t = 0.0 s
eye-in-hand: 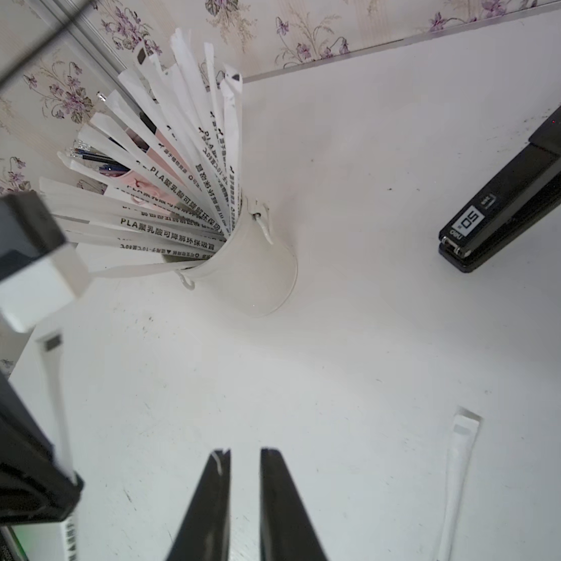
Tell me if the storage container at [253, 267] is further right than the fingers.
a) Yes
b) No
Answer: a) Yes
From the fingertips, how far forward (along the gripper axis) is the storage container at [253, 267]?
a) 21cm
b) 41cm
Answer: a) 21cm
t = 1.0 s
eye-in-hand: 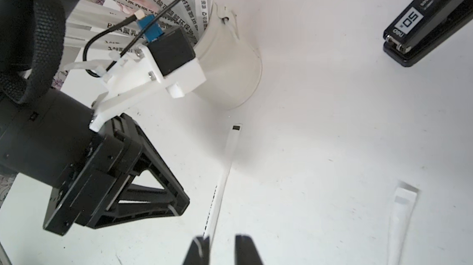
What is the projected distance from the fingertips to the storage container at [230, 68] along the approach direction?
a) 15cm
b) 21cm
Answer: b) 21cm
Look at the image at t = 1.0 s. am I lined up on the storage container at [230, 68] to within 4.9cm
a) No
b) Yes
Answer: b) Yes
